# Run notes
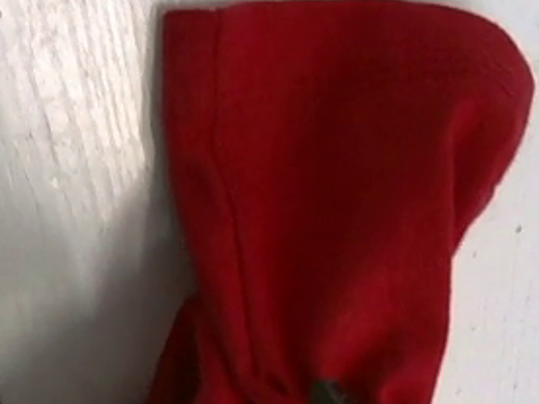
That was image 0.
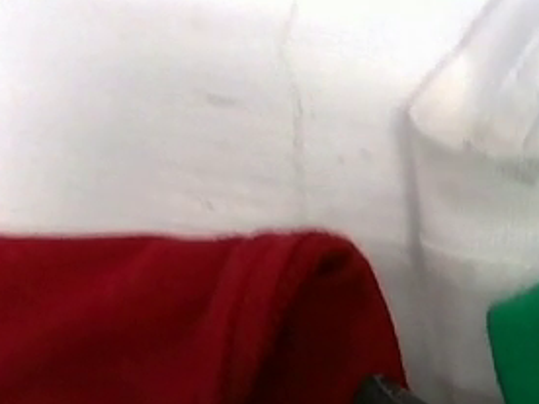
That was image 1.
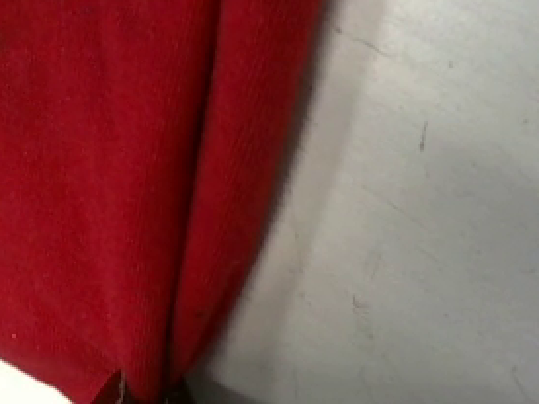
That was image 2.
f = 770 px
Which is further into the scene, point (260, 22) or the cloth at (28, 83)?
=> the cloth at (28, 83)
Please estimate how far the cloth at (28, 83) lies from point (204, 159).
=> 4.2 centimetres
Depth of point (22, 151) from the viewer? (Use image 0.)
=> 14.5 centimetres
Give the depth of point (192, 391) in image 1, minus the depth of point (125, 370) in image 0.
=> -2.9 centimetres
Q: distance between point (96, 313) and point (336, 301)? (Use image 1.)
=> 4.9 centimetres
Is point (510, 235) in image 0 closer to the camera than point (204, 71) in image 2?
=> no
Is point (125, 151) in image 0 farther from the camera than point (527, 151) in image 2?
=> yes
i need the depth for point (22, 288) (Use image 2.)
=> 15.2 centimetres
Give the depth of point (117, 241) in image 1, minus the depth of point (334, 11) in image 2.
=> 6.5 centimetres
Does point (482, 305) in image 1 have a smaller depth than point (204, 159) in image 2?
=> no
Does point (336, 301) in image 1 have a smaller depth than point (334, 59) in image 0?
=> yes
